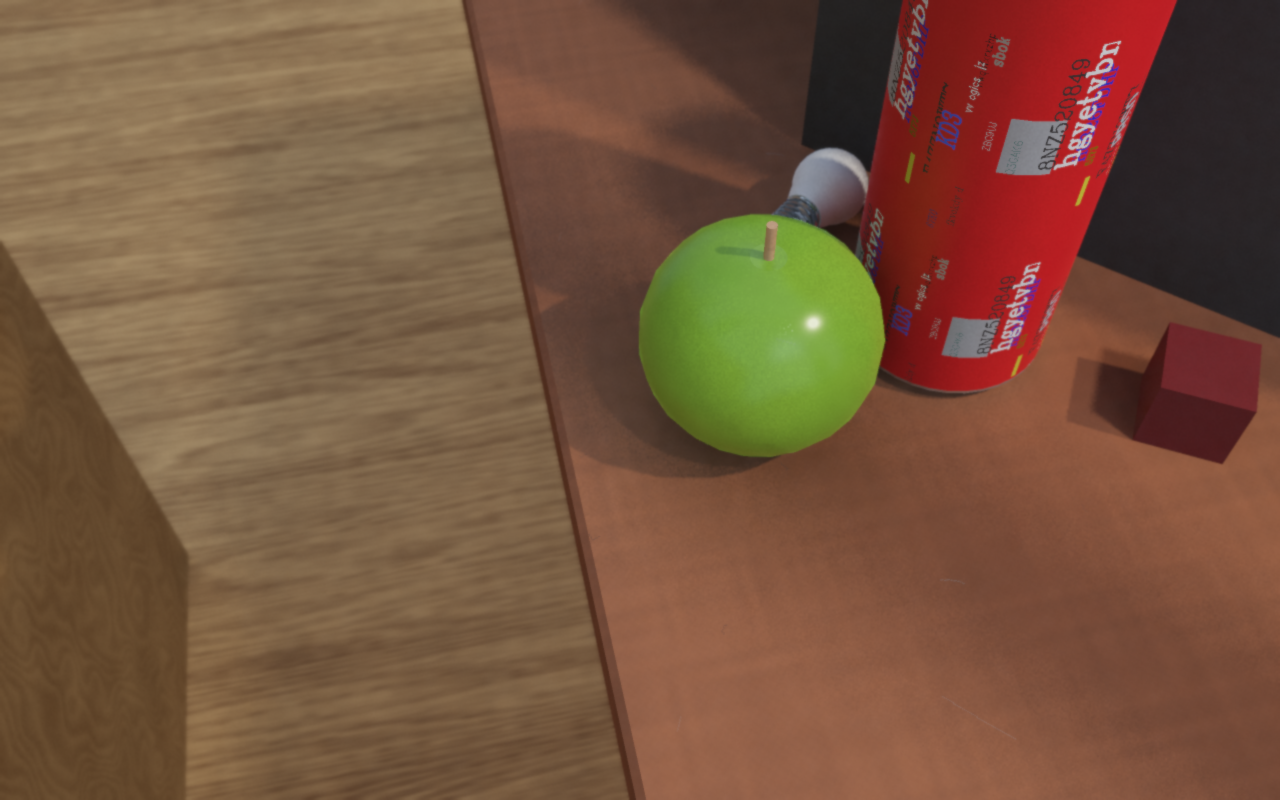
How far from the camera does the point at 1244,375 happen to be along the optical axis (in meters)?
0.300

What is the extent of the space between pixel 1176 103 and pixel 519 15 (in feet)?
0.726

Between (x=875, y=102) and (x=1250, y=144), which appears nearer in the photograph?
(x=1250, y=144)

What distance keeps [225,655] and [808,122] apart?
906 mm

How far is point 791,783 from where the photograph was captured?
26.2cm

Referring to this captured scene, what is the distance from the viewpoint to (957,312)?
0.970 ft

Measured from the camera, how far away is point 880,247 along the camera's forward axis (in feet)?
0.980

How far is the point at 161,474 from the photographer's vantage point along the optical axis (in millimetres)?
1230

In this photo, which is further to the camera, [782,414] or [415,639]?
[415,639]

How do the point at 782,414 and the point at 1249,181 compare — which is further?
the point at 1249,181

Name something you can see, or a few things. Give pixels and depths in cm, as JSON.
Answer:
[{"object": "cube", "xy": [1198, 393], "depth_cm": 29.6}]

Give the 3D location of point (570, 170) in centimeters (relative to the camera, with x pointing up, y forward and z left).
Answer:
(7.1, 37.8, 2.1)

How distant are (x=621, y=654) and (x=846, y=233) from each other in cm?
14.9

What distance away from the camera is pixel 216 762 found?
1.050 meters

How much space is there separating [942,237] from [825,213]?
0.071 meters

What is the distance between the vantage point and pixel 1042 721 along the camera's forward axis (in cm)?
27.0

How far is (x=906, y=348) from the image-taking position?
0.312 meters

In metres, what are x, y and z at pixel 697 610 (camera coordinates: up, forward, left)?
(-0.049, 0.287, -0.013)
